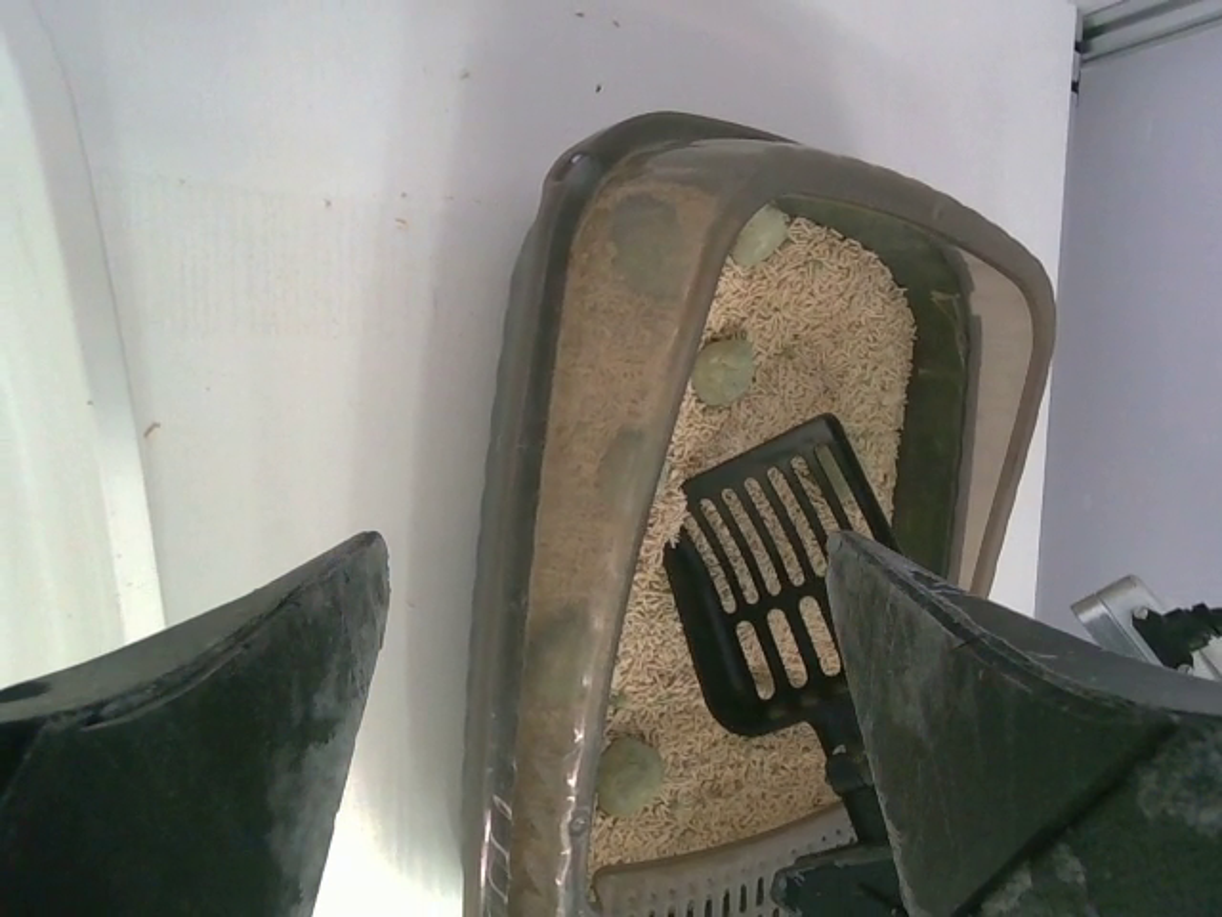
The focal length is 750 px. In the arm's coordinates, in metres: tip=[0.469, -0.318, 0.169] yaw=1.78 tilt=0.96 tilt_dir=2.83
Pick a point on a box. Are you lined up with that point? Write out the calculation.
Box: pixel (520, 497)
Where the gripper would land if lowered vertically: (368, 484)
Gap right in the image ≈ 0.029 m
Gap up in the image ≈ -0.001 m
Image right, in the arm's axes = (cos(yaw), sin(yaw)) = (cos(1.78), sin(1.78)) = (-0.208, 0.978)
Image up, in the arm's axes = (-sin(yaw), cos(yaw)) = (-0.978, -0.208)
Move = gap right × image right + gap up × image up = 0.029 × (-0.208, 0.978) + (-0.001) × (-0.978, -0.208) = (-0.005, 0.029) m
Target = tip + move = (0.469, -0.318) + (-0.005, 0.029) = (0.464, -0.289) m
Distance to move = √((-0.005)² + 0.029²) = 0.029 m
Lined up (within 0.02 m)? 0.029 ≥ 0.02, so no
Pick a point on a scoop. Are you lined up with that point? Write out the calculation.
Scoop: pixel (774, 575)
Where the gripper would land if lowered vertically: (368, 484)
Gap right in the image ≈ 0.155 m
Gap up in the image ≈ -0.046 m
Image right, in the arm's axes = (cos(yaw), sin(yaw)) = (cos(1.78), sin(1.78)) = (-0.208, 0.978)
Image up, in the arm's axes = (-sin(yaw), cos(yaw)) = (-0.978, -0.208)
Move = gap right × image right + gap up × image up = 0.155 × (-0.208, 0.978) + (-0.046) × (-0.978, -0.208) = (0.013, 0.161) m
Target = tip + move = (0.469, -0.318) + (0.013, 0.161) = (0.482, -0.157) m
Distance to move = √(0.013² + 0.161²) = 0.162 m
Lined up (within 0.02 m)? 0.162 ≥ 0.02, so no
